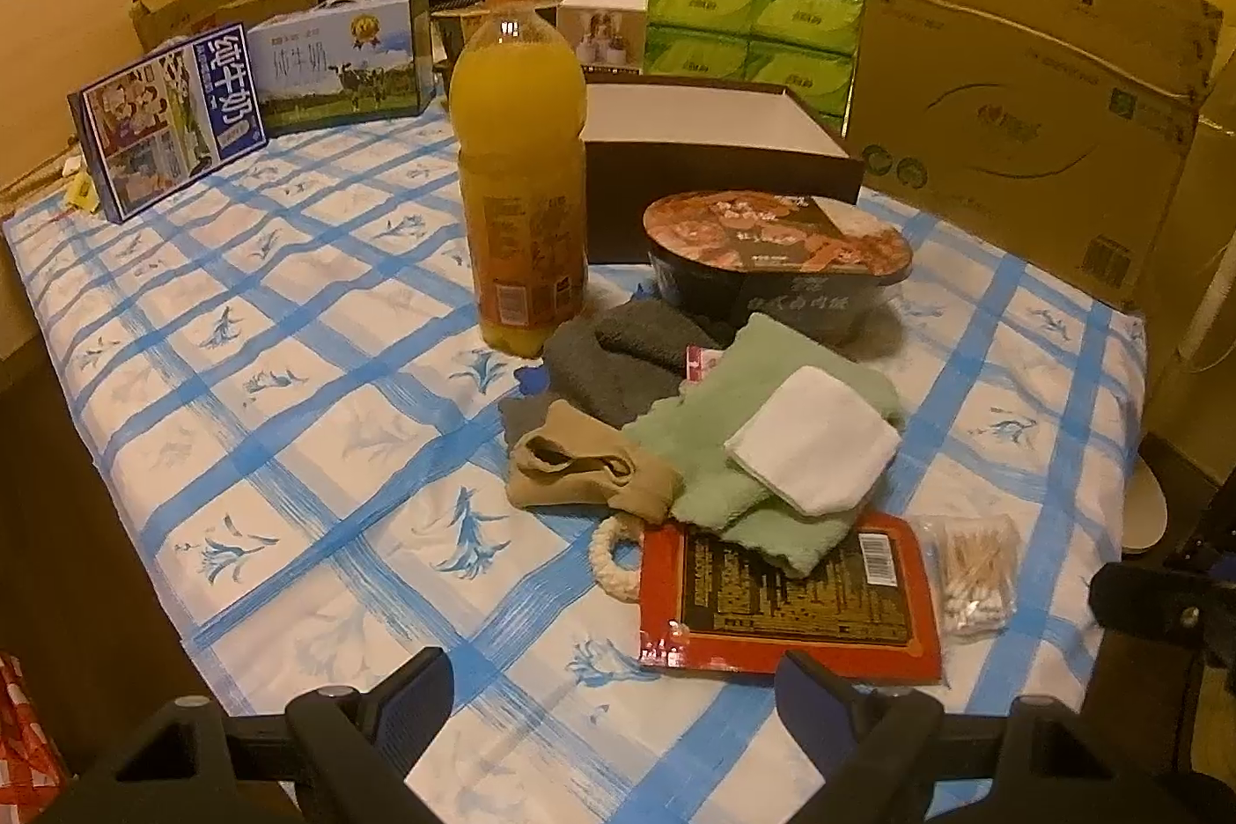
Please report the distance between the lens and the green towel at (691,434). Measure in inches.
14.4
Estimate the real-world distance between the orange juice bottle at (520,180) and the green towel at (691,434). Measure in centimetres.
19.2
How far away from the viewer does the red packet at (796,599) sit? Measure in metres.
0.326
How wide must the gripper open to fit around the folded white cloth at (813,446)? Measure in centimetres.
7.4
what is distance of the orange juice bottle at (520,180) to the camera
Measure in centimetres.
37.5
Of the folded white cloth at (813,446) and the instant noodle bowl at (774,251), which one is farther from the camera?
instant noodle bowl
